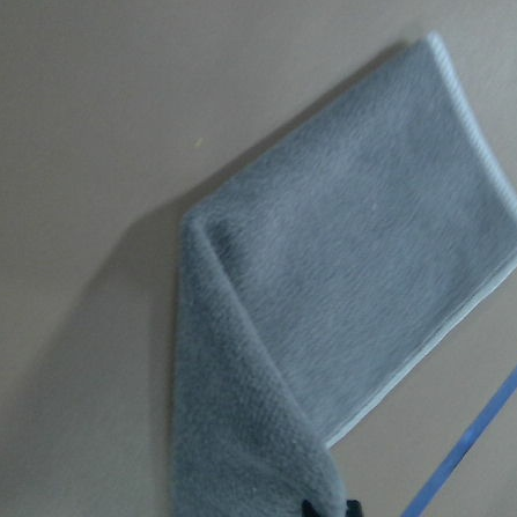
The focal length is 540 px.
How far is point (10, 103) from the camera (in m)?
0.18
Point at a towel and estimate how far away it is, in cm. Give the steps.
Location: (333, 261)
Edges: (173, 487), (463, 96)
Span in the image = √((463 − 173)² + (487 − 96)²) = 487 px
Actual span ≈ 21.4 cm
Depth = focal length × actual span / span in the image = 540 × 21.4 / 487 = 23.7 cm
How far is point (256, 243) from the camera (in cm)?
21.8
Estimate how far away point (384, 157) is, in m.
0.24
